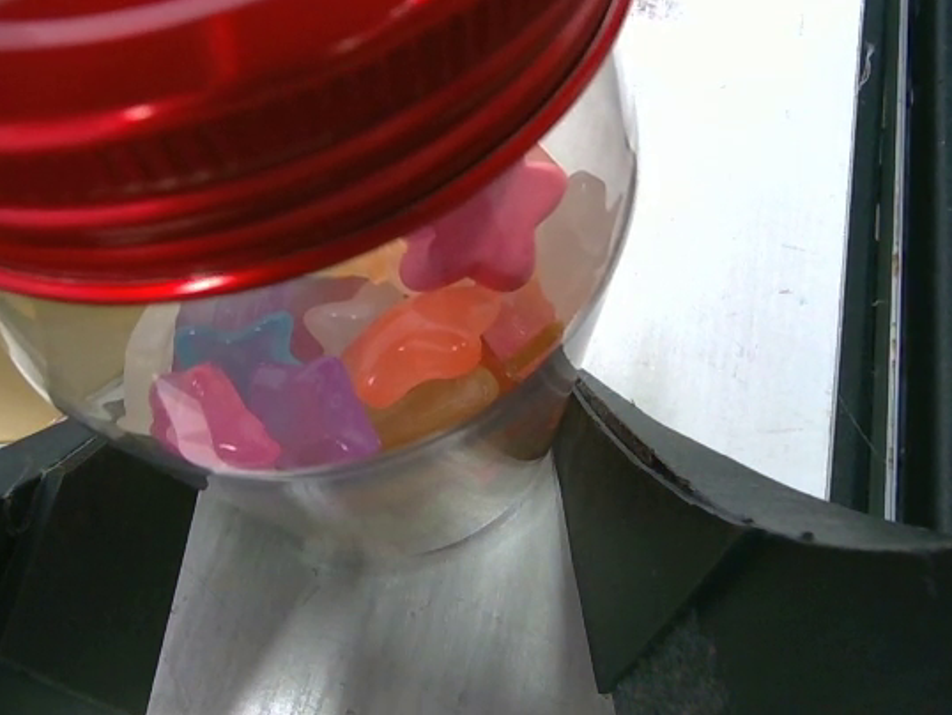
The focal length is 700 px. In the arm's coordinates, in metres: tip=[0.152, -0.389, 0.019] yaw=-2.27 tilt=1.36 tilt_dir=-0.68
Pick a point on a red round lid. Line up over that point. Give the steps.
Red round lid: at (137, 85)
Spot straight below the gripper: (385, 396)
Gap right in the picture ≈ 0.000 m
Gap up in the picture ≈ -0.022 m (measured parallel to the ground, though from here the point appears above the landing spot)
Picture right, in the arm's axes = (cos(yaw), sin(yaw)) = (cos(-2.27), sin(-2.27)) = (-0.644, -0.765)
Picture up, in the arm's axes = (-sin(yaw), cos(yaw)) = (0.765, -0.644)
Move = gap right · picture right + gap up · picture up = 0.000 · (-0.644, -0.765) + (-0.022) · (0.765, -0.644) = (-0.017, 0.014) m
Target = tip + move = (0.152, -0.389) + (-0.017, 0.014) = (0.135, -0.375) m
Distance to move = √((-0.017)² + 0.014²) = 0.022 m
Already lined up (within 0.02 m)? 0.022 ≥ 0.02, so no
